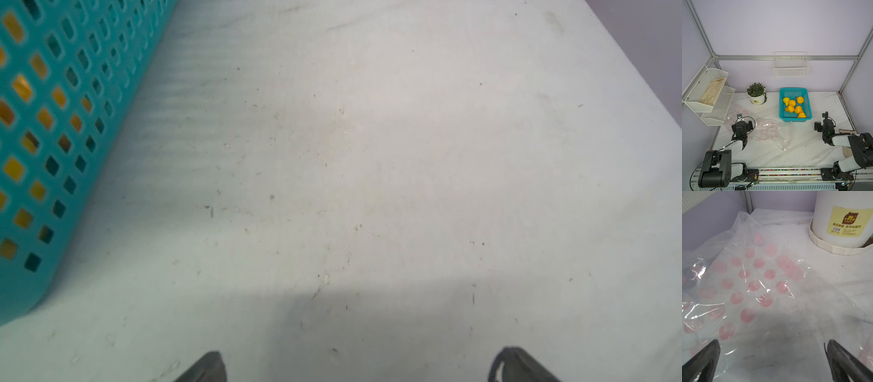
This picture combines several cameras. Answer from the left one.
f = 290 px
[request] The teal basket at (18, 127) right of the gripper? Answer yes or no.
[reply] No
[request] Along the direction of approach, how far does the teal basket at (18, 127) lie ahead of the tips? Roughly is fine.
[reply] Approx. 3 cm
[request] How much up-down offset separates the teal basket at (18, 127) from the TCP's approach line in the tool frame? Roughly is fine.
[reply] Up: 6 cm
